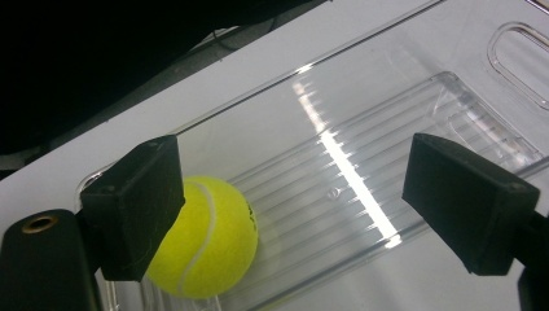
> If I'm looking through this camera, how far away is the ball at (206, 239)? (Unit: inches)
Estimated at 5.4 inches.
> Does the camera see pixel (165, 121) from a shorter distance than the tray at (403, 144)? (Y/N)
N
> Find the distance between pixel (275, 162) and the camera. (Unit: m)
0.216 metres or so.
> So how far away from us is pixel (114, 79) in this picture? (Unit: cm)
Approximately 112.1 centimetres.
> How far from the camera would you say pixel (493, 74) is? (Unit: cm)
20.8 centimetres from the camera.
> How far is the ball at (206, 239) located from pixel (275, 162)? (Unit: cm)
Just about 9.3 centimetres.
